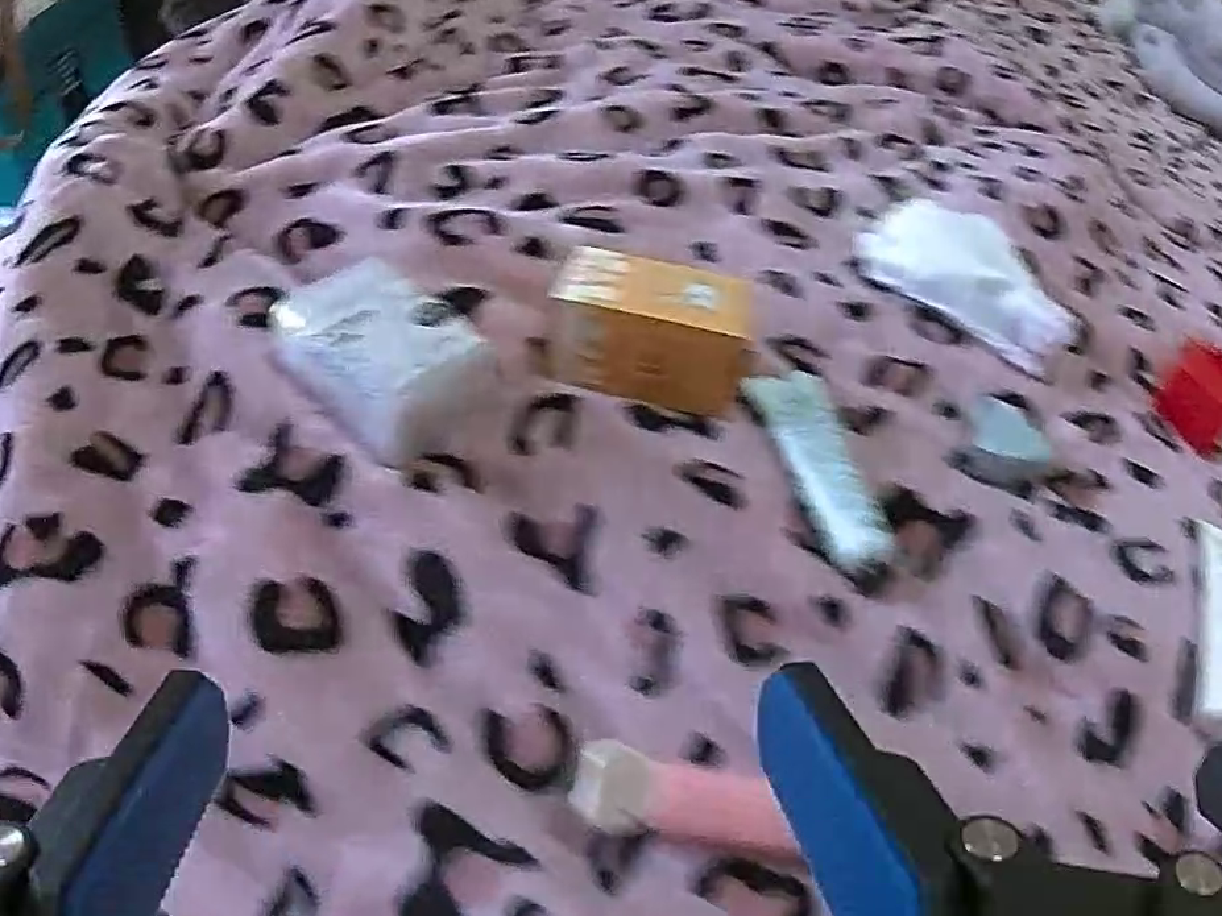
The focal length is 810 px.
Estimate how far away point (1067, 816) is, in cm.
23.3
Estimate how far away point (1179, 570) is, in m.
0.284
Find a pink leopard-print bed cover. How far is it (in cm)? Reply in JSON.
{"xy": [386, 895], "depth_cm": 22.6}
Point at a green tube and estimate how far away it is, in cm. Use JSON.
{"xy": [821, 473], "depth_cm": 31.9}
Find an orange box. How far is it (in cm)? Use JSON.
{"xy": [650, 328], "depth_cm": 32.4}
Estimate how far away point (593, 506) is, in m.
0.309
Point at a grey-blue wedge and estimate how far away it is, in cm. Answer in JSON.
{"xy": [1013, 440], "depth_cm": 32.2}
